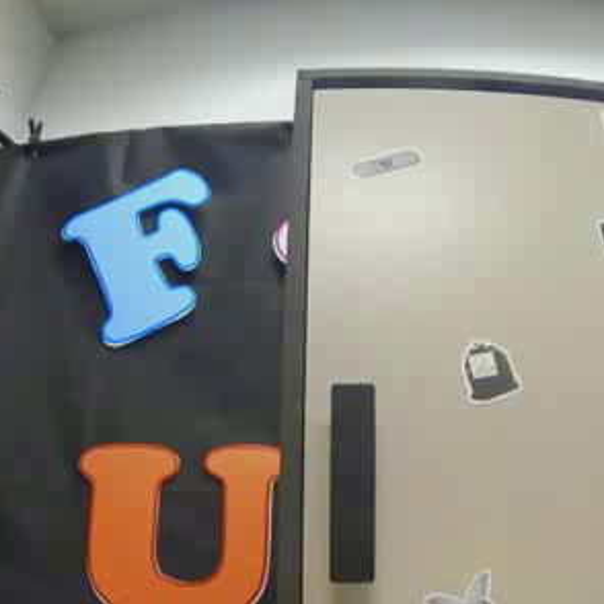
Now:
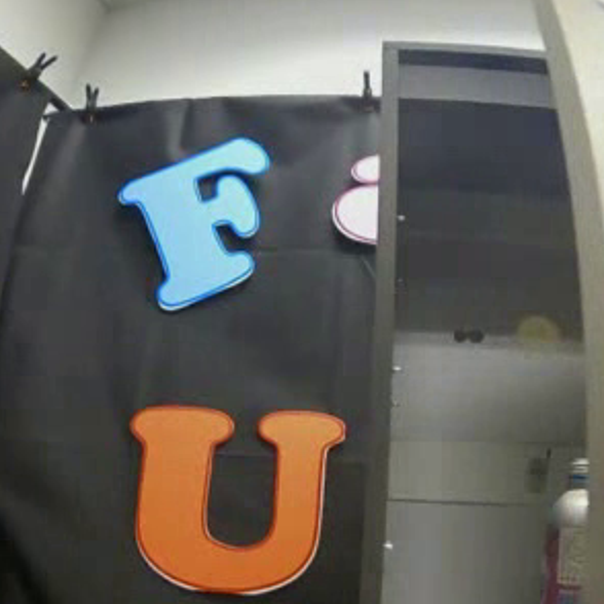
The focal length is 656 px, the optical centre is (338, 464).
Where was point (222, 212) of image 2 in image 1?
[164, 246]
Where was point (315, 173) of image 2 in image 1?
[255, 203]
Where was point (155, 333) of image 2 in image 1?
[100, 370]
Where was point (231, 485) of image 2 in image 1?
[179, 521]
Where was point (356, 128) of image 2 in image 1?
[293, 155]
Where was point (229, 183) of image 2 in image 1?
[170, 216]
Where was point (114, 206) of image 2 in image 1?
[57, 242]
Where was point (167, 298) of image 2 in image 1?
[111, 335]
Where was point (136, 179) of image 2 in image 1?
[79, 214]
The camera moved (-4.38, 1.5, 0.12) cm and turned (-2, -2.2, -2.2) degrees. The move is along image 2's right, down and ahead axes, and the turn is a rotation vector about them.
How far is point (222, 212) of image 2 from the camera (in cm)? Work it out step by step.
Match in image 1: (164, 246)
Lens distortion: too large to triangulate
Depth by eye: about 100.6 cm
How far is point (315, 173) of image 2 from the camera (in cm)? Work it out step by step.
Match in image 1: (255, 203)
Lens distortion: too large to triangulate
Depth by eye: about 102.9 cm
